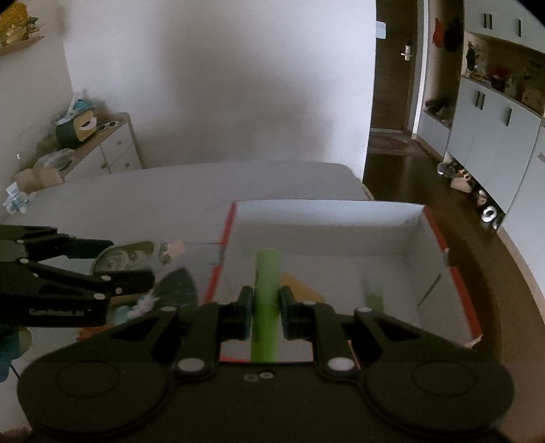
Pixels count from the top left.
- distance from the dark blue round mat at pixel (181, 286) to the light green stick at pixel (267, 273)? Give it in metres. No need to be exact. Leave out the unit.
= 0.27
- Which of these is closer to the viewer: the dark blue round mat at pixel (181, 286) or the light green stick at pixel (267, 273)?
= light green stick
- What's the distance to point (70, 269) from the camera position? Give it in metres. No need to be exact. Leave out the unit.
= 0.41
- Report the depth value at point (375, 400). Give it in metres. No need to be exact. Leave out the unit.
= 0.04
